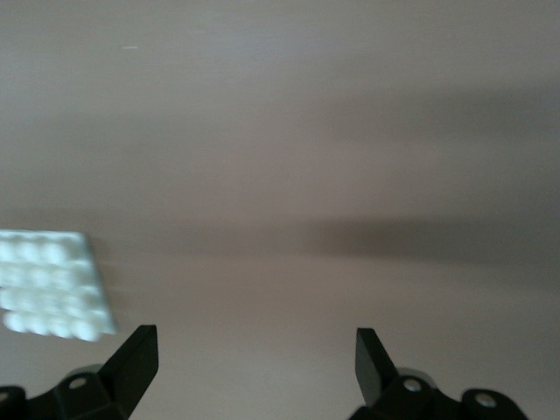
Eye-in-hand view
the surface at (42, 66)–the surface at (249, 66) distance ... 18.3cm
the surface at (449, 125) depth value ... 23.5cm
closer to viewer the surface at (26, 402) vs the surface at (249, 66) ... The surface at (26, 402)
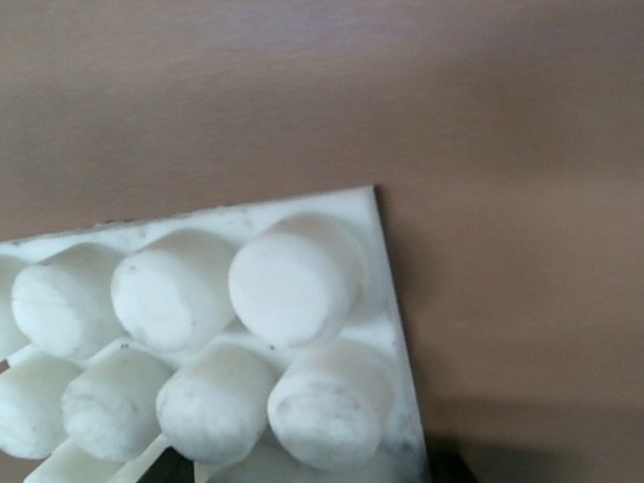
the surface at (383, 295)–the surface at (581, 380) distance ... 4.8cm
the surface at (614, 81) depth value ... 9.9cm
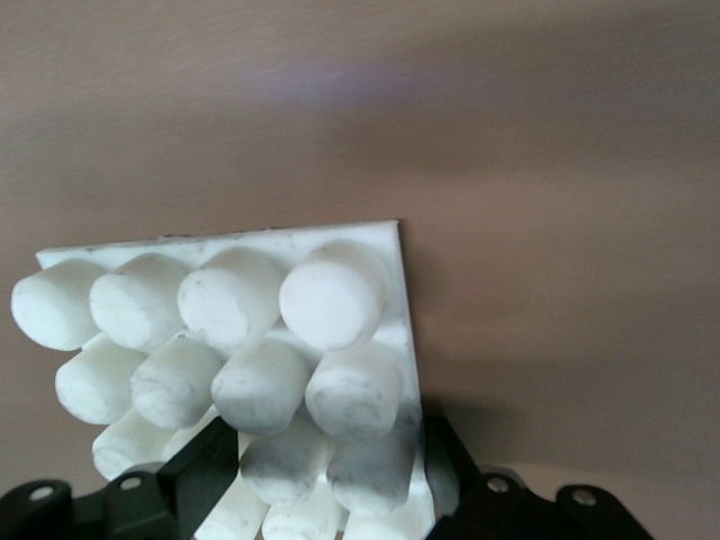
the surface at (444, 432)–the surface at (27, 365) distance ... 17.3cm
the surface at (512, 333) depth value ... 12.2cm
